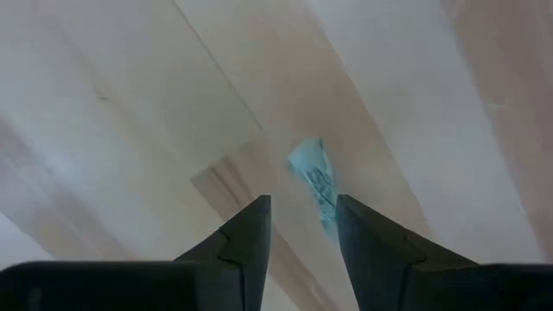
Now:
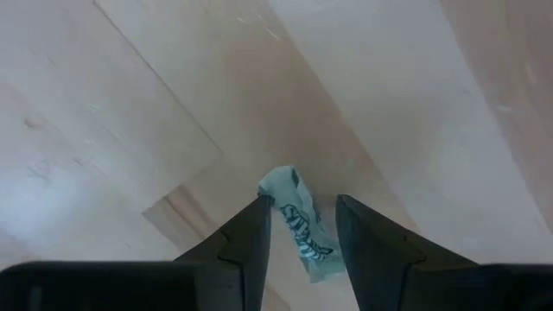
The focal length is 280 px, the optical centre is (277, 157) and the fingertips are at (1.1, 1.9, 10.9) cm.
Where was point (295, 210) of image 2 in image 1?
[319, 174]
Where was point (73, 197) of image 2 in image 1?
[126, 163]
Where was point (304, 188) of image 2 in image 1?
[327, 157]
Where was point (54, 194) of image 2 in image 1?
[111, 160]
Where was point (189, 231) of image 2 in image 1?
[229, 197]
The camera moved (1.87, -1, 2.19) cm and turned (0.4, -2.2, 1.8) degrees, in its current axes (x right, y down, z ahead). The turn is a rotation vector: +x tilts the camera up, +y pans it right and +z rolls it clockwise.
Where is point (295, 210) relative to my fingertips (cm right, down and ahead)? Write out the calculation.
Same point in image 1: (319, 174)
Lens distortion: small
Corrected for the turn = (319, 174) rotated by (-0.4, 2.2, -1.8) degrees = (331, 175)
Shift in x = 331 - 295 = 36 px
Pixels from centre = 331 - 277 = 54 px
Depth = (focal length × move right - pixels from centre × move ahead) / shift = (280 × 1.87 - 54 × 2.19) / 36 = (523.6 - 118.26) / 36 = 405.34 / 36 = 11.3 cm
Right of the camera = (x - centre x) × depth / focal length = (295 - 277) × 11.3 / 280 = 0.7 cm
Down from the camera = (y - centre y) × depth / focal length = (210 - 157) × 11.3 / 280 = 2.1 cm
Offset = (right, down, depth) - fingertips = (0.7, 2.1, 11.3) - (1.1, 1.9, 10.9) = (-0.4, 0.2, 0.4) cm
Would closing now pinch that exact spot? yes
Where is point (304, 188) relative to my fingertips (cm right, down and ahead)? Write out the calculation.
Same point in image 1: (327, 157)
Lens distortion: small
Corrected for the turn = (327, 157) rotated by (-0.4, 2.2, -1.8) degrees = (338, 157)
Shift in x = 338 - 304 = 34 px
Pixels from centre = 338 - 277 = 61 px
Depth = (focal length × move right - pixels from centre × move ahead) / shift = (280 × 1.87 - 61 × 2.19) / 34 = (523.6 - 133.59) / 34 = 390.01 / 34 = 11.5 cm
Right of the camera = (x - centre x) × depth / focal length = (304 - 277) × 11.5 / 280 = 1.1 cm
Down from the camera = (y - centre y) × depth / focal length = (188 - 157) × 11.5 / 280 = 1.3 cm
Offset = (right, down, depth) - fingertips = (1.1, 1.3, 11.5) - (1.1, 1.9, 10.9) = (0.0, -0.6, 0.6) cm
Would closing now pinch that exact spot? maybe
